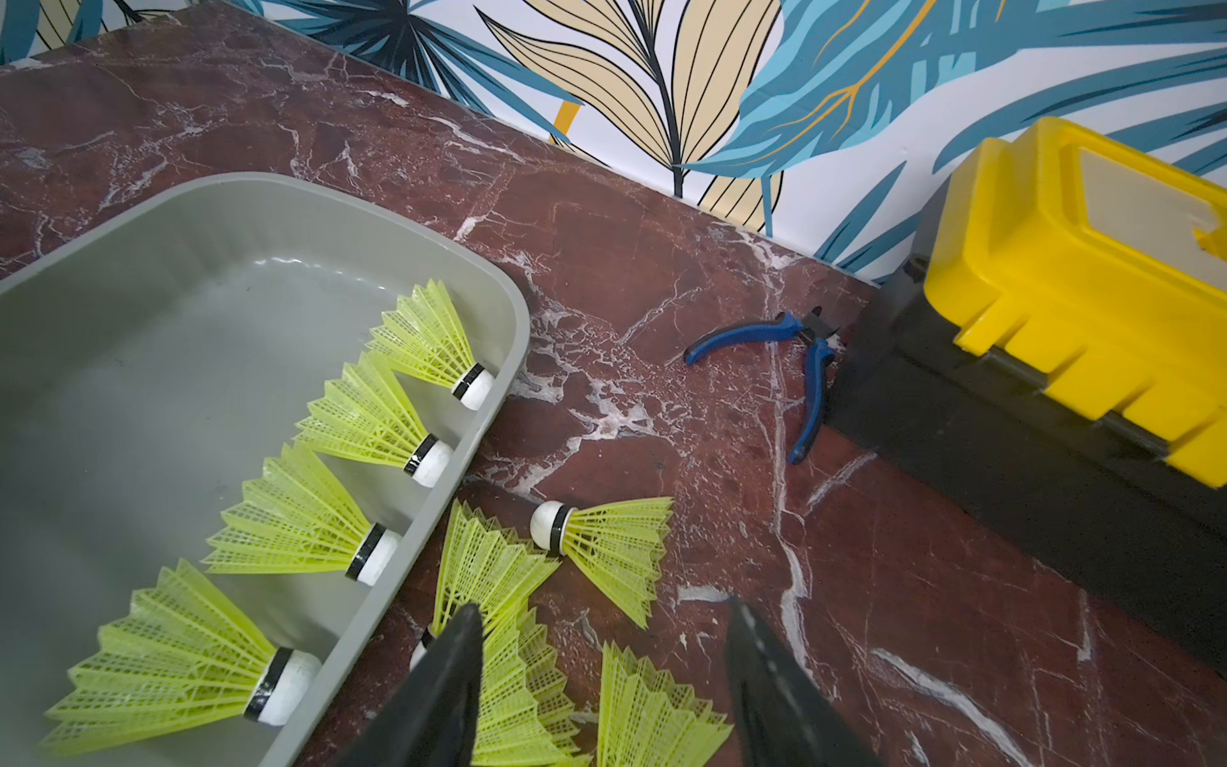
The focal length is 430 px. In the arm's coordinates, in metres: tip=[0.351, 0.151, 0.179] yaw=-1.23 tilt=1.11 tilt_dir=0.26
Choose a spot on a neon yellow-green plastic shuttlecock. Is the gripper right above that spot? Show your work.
Neon yellow-green plastic shuttlecock: pixel (296, 528)
Going straight down, the gripper lands at: (549, 680)
Error right in the picture ≈ -0.128 m
Error up in the picture ≈ 0.051 m
Picture right, in the arm's axes = (cos(yaw), sin(yaw)) = (cos(-1.23), sin(-1.23)) = (0.334, -0.942)
Picture up, in the arm's axes = (-sin(yaw), cos(yaw)) = (0.942, 0.334)
Move = error right × picture right + error up × picture up = -0.128 × (0.334, -0.942) + 0.051 × (0.942, 0.334) = (0.005, 0.138) m
New position = tip + move = (0.351, 0.151) + (0.005, 0.138) = (0.356, 0.289) m
Distance to move = √(0.005² + 0.138²) = 0.138 m
Lined up (within 0.02 m)? 0.138 ≥ 0.02, so no
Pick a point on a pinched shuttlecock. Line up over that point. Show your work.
Pinched shuttlecock: pixel (611, 536)
Going straight down, the gripper lands at: (549, 680)
Error right in the picture ≈ 0.024 m
Error up in the picture ≈ 0.057 m
Picture right, in the arm's axes = (cos(yaw), sin(yaw)) = (cos(-1.23), sin(-1.23)) = (0.334, -0.942)
Picture up, in the arm's axes = (-sin(yaw), cos(yaw)) = (0.942, 0.334)
Move = error right × picture right + error up × picture up = 0.024 × (0.334, -0.942) + 0.057 × (0.942, 0.334) = (0.062, -0.004) m
New position = tip + move = (0.351, 0.151) + (0.062, -0.004) = (0.413, 0.147) m
Distance to move = √(0.062² + (-0.004)²) = 0.062 m
Lined up before moving (within 0.02 m)? 0.062 ≥ 0.02, so no
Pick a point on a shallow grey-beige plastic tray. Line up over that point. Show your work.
Shallow grey-beige plastic tray: pixel (181, 328)
Going straight down, the gripper lands at: (549, 680)
Error right in the picture ≈ -0.265 m
Error up in the picture ≈ 0.179 m
Picture right, in the arm's axes = (cos(yaw), sin(yaw)) = (cos(-1.23), sin(-1.23)) = (0.334, -0.942)
Picture up, in the arm's axes = (-sin(yaw), cos(yaw)) = (0.942, 0.334)
Move = error right × picture right + error up × picture up = -0.265 × (0.334, -0.942) + 0.179 × (0.942, 0.334) = (0.080, 0.309) m
New position = tip + move = (0.351, 0.151) + (0.080, 0.309) = (0.431, 0.460) m
Distance to move = √(0.080² + 0.309²) = 0.319 m
Lined up before moving (within 0.02 m)? 0.319 ≥ 0.02, so no
